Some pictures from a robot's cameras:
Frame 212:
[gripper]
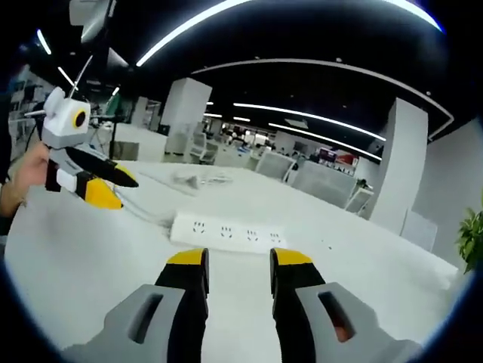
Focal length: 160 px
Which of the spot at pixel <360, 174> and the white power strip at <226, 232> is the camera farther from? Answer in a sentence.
Between the spot at pixel <360, 174> and the white power strip at <226, 232>, the more distant from the lens is the spot at pixel <360, 174>.

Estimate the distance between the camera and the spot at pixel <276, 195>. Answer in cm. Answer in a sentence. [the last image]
The z-distance from the camera to the spot at pixel <276, 195> is 67.8 centimetres.

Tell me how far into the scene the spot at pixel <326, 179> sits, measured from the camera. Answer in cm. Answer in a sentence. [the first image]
The camera is separated from the spot at pixel <326, 179> by 96.2 centimetres.

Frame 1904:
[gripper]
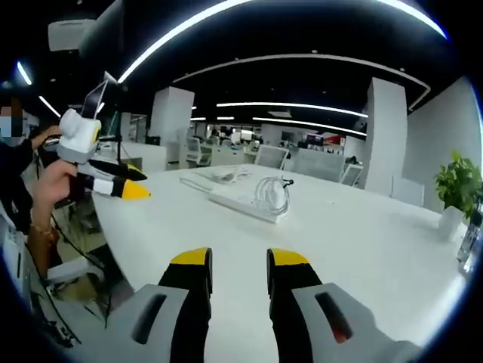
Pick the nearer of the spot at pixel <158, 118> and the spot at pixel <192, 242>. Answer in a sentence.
The spot at pixel <158, 118> and the spot at pixel <192, 242> differ in depth, and the closer of them is the spot at pixel <192, 242>.

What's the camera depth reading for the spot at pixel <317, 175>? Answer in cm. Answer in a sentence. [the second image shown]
The spot at pixel <317, 175> is at a depth of 117.1 centimetres.

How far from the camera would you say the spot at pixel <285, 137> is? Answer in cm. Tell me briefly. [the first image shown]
The spot at pixel <285, 137> sits 433.6 centimetres from the camera.

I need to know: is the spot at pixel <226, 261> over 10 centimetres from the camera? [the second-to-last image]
yep

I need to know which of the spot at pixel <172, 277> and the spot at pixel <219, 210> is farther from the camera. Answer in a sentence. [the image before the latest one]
Of the pair the spot at pixel <172, 277> and the spot at pixel <219, 210>, the one farther out is the spot at pixel <219, 210>.

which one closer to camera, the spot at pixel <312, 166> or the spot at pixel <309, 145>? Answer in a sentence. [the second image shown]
For the spot at pixel <312, 166> versus the spot at pixel <309, 145>, closer to the camera is the spot at pixel <312, 166>.

